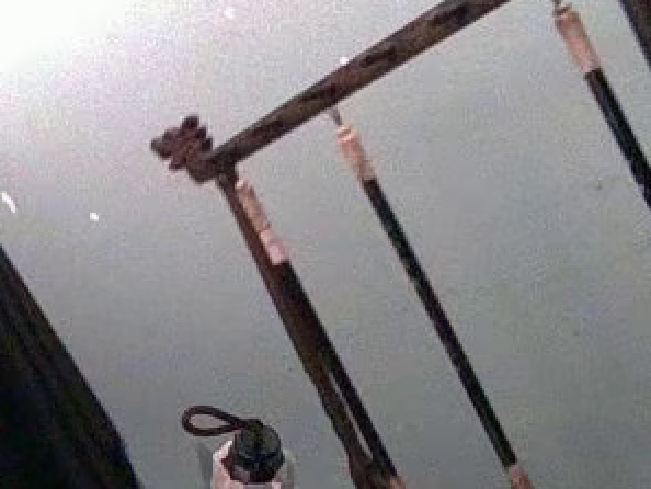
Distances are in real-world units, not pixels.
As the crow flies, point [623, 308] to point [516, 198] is 9.3 centimetres.
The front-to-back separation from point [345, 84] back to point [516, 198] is 15.8 centimetres.
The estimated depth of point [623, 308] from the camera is 55.8 centimetres.
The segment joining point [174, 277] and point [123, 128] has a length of 16.4 centimetres.
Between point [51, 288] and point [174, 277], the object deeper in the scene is point [51, 288].
